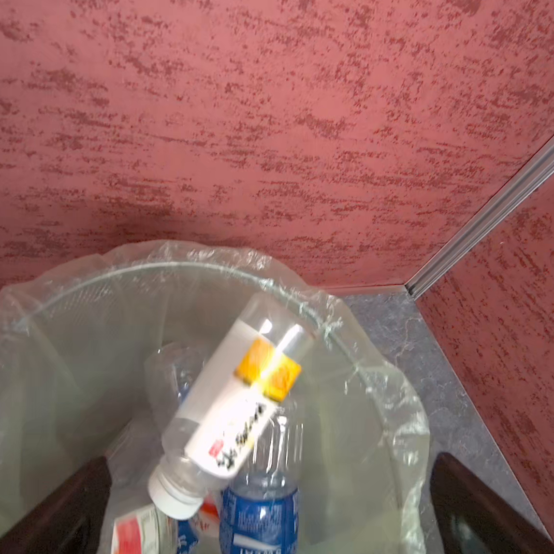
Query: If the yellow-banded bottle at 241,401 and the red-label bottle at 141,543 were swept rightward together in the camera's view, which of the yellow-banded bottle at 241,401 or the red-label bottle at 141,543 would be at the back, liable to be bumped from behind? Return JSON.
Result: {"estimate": "the red-label bottle"}
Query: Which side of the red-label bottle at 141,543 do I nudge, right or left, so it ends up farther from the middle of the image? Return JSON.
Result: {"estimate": "right"}
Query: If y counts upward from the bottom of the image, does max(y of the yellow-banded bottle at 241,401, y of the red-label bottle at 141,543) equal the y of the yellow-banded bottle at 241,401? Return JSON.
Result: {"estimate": "yes"}
